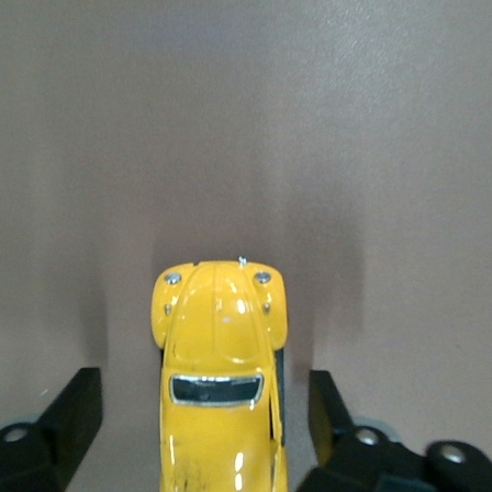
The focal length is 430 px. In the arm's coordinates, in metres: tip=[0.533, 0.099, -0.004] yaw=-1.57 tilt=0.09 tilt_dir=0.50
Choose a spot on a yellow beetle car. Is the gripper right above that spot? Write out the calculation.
Yellow beetle car: at (217, 370)
Where the gripper would land: (208, 384)
Gap right in the picture: about 0.006 m
Gap up in the picture: about 0.018 m
Picture right, in the arm's axes = (cos(yaw), sin(yaw)) = (cos(-1.57), sin(-1.57)) = (0.001, -1.000)
Picture up, in the arm's axes = (-sin(yaw), cos(yaw)) = (1.000, 0.001)
Move = gap right * picture right + gap up * picture up = 0.006 * (0.001, -1.000) + 0.018 * (1.000, 0.001) = (0.018, -0.006) m
New position = tip + move = (0.533, 0.099) + (0.018, -0.006) = (0.551, 0.093) m
Distance to move = sqrt(0.018^2 + (-0.006)^2) = 0.019 m
Lined up (within 0.02 m)? 0.019 < 0.02, so yes
